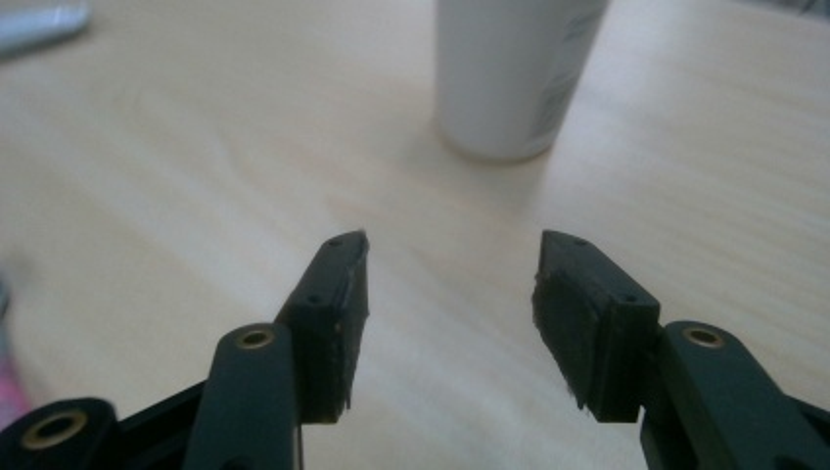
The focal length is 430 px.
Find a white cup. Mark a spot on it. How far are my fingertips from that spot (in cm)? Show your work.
Where the fingertips would meet: at (448, 260), depth ≈ 11.2 cm
White cup: at (513, 44), depth ≈ 16.9 cm
Forward = object depth − fingertip depth = 16.9 − 11.2 = 5.7 cm
Right of the fingertips ≈ 3.1 cm
Down from the fingertips ≈ -8.3 cm
Straight-line distance = √(forward² + right² + down²) = √(5.7² + 3.1² + (-8.3)²) = 10.5 cm
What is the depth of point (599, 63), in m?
0.281
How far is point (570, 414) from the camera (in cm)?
15.3
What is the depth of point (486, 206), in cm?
20.8
